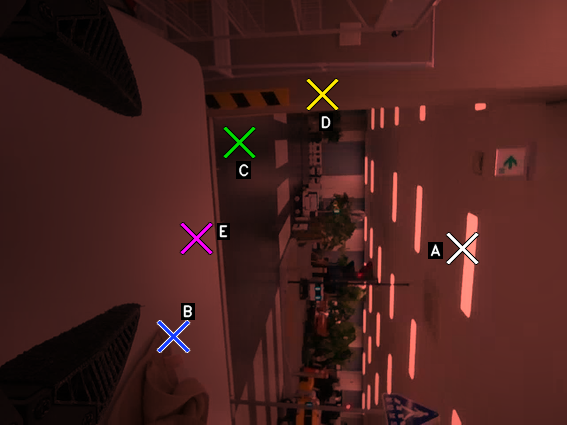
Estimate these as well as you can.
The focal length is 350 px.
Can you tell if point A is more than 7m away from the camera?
no
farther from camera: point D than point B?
yes
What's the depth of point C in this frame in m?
4.11m
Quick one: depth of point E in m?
0.62m
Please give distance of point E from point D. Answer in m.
1.68m
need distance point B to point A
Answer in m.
4.66m
